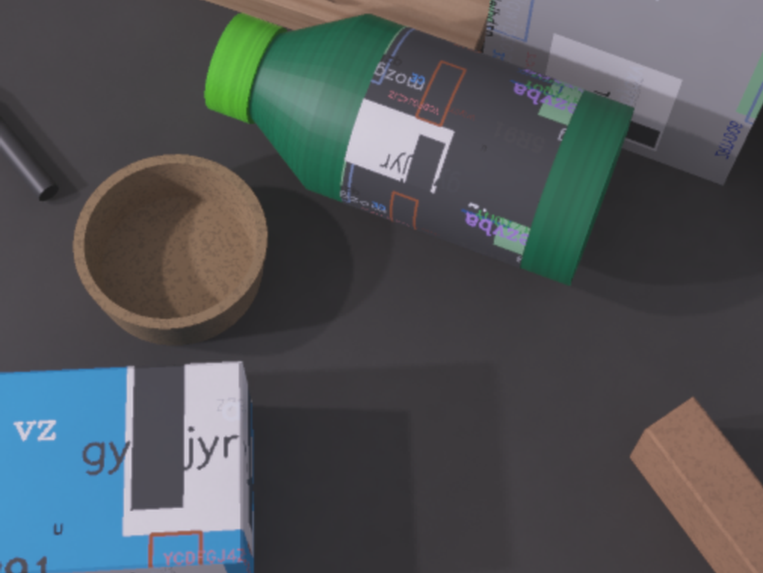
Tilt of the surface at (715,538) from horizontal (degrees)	90
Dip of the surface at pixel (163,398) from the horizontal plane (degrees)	0
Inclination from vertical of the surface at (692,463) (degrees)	90
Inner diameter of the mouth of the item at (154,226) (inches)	2
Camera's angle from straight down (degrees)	23
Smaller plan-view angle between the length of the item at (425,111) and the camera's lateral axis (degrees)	22
